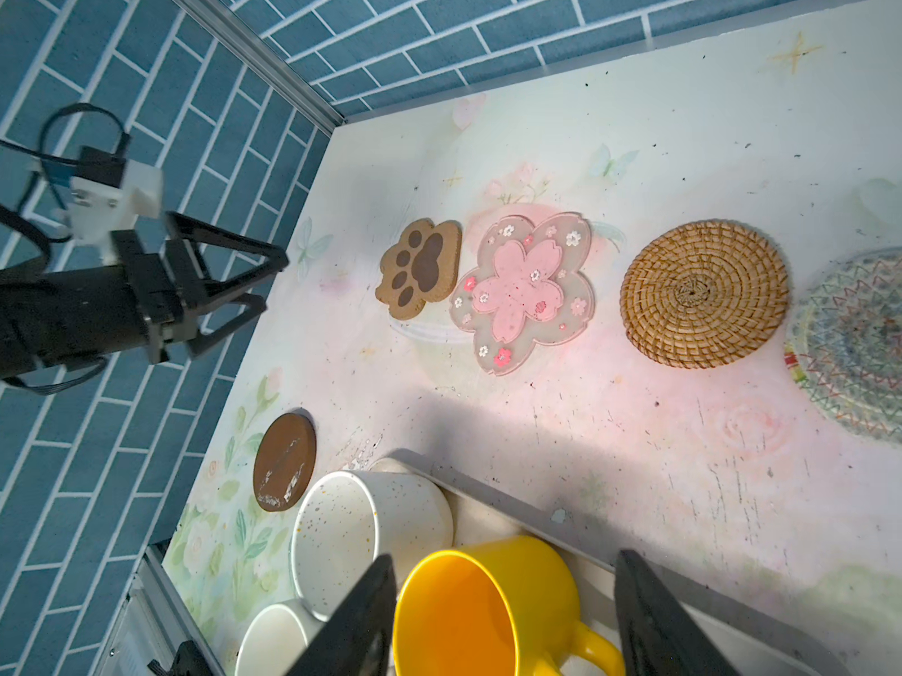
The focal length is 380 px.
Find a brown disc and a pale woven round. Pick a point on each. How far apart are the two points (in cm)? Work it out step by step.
Brown disc: at (286, 456), depth ≈ 46.4 cm
Pale woven round: at (703, 299), depth ≈ 27.5 cm
Gap in the image plane ≈ 43.5 cm
Depth gap = 46.4 − 27.5 = 18.9 cm
Straight-line distance = √(gap in the image plane² + depth gap²) = √(43.5² + 18.9²) = 47.4 cm
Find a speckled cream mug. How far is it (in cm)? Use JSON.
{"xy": [402, 519], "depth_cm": 26.6}
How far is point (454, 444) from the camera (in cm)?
35.5
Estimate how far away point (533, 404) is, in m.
0.324
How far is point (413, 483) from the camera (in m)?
0.305
